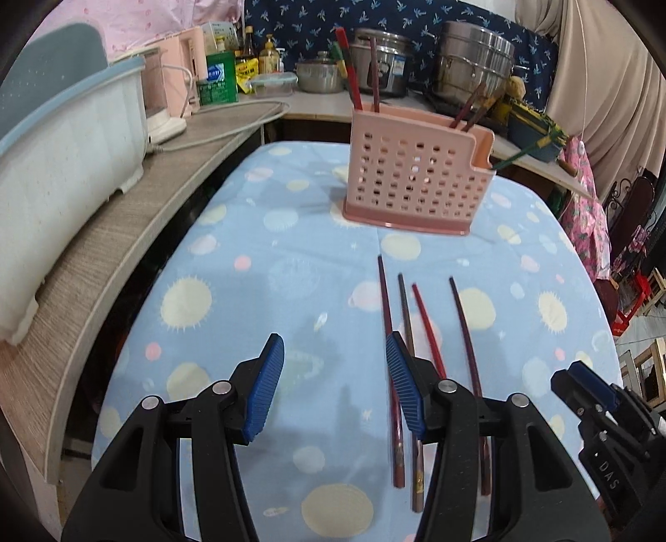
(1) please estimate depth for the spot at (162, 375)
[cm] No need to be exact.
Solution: 19 cm
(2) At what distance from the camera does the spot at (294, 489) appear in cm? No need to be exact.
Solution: 14 cm
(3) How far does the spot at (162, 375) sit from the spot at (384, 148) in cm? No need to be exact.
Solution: 32 cm
